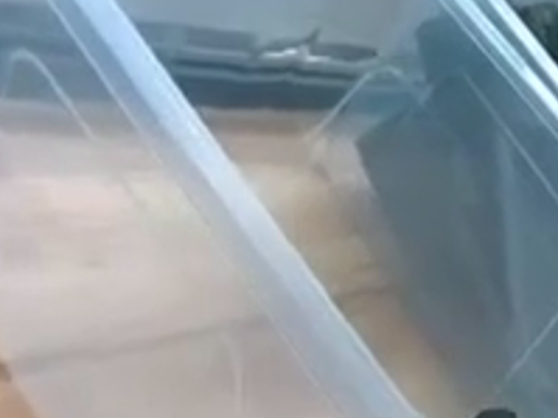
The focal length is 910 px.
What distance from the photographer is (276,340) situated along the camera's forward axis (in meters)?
0.244

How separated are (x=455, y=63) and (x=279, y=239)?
217mm

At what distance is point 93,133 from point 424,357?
0.715 feet

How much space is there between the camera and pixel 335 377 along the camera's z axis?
0.716 ft

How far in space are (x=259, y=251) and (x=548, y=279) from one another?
0.673 feet

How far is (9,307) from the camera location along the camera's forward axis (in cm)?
34.2

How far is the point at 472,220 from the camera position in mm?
432

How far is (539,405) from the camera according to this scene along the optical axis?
0.401 meters

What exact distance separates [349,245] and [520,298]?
10.4 cm

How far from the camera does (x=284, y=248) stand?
23.5 cm

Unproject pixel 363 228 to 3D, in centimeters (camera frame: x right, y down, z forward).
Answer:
(4.5, 1.0, 49.1)

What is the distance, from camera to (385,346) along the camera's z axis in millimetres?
436

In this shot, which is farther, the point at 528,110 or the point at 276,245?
the point at 528,110

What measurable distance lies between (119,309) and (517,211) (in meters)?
0.194

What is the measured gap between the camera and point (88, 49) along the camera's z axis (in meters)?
0.267

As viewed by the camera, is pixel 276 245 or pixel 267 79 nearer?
pixel 276 245

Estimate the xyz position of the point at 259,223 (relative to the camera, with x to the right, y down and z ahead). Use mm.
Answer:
(-4, 4, 238)

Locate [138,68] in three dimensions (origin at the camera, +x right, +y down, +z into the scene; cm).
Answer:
(-3.4, -3.6, 25.9)

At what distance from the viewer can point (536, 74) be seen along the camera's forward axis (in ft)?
1.286

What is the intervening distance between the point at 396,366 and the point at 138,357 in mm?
172
